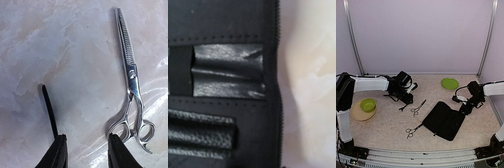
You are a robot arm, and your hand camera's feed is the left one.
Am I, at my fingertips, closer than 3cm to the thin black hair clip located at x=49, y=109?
no
